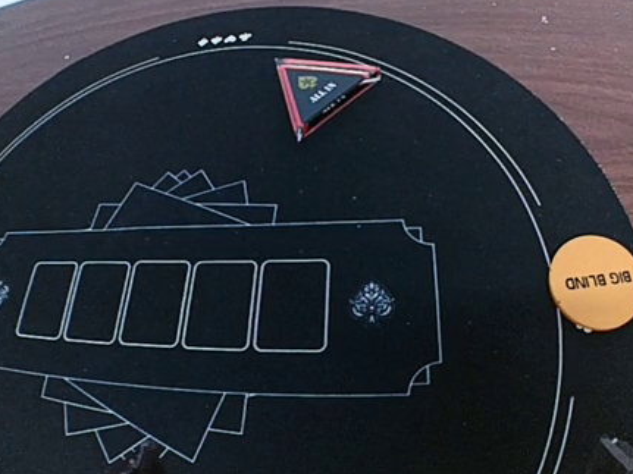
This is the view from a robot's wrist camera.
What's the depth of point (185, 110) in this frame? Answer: 307 millimeters
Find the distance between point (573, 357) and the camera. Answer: 192 millimeters
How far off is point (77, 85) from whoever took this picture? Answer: 346 millimeters
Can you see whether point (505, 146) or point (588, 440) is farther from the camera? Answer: point (505, 146)
